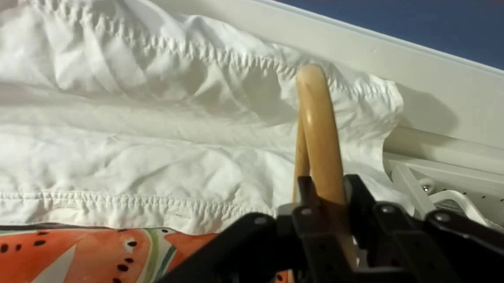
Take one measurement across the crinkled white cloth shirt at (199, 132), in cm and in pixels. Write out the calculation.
Real size: about 16.8 cm
Endpoints: (199, 16), (199, 233)
Size in pixels = 233 - 16 = 217 px
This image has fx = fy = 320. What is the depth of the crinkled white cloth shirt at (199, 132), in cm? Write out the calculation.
Depth = focal length * real size / size in pixels = 320 * 16.8 / 217 = 24.8 cm
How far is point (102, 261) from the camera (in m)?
0.226
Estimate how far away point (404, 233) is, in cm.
9.9
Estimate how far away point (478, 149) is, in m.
0.411
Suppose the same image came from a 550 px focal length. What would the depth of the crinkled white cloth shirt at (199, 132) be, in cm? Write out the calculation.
Depth = focal length * real size / size in pixels = 550 * 16.8 / 217 = 42.6 cm
